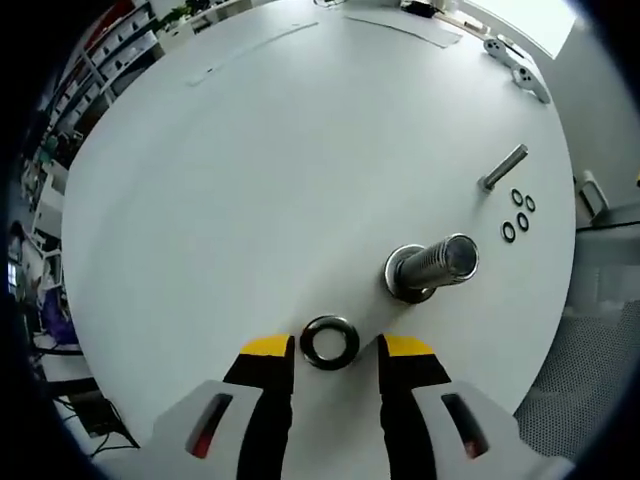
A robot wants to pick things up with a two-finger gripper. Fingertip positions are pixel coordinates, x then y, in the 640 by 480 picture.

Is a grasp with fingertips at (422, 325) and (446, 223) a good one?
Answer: Yes

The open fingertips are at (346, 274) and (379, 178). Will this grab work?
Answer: No

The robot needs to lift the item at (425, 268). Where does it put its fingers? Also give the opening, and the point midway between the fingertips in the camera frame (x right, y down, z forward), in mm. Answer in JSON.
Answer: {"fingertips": [[413, 231], [436, 310]], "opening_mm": 41, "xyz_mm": [46, 14, 97]}

